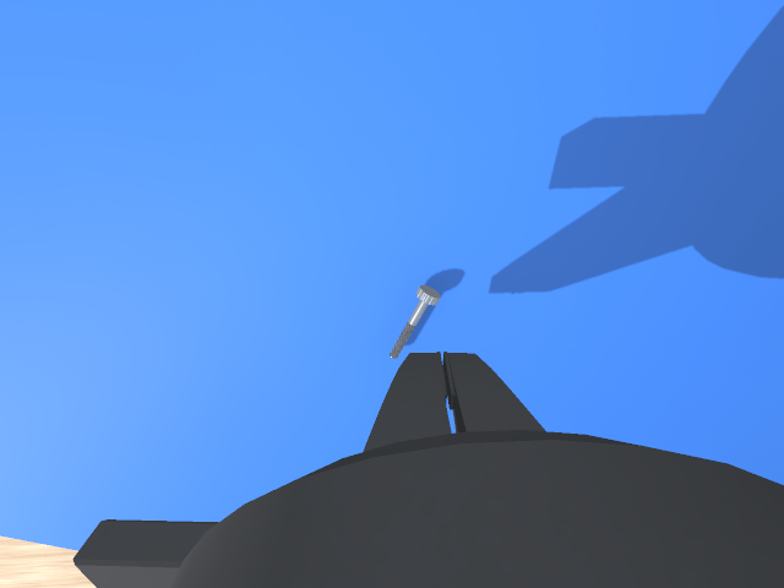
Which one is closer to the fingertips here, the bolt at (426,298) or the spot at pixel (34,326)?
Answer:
the bolt at (426,298)
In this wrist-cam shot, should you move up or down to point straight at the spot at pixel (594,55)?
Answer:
up
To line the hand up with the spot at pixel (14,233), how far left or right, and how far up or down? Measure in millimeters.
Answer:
left 124 mm / up 31 mm
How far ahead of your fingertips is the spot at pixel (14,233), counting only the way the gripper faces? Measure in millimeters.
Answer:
16 mm
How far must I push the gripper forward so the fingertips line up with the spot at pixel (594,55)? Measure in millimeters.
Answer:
22 mm
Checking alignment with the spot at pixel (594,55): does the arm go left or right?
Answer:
right
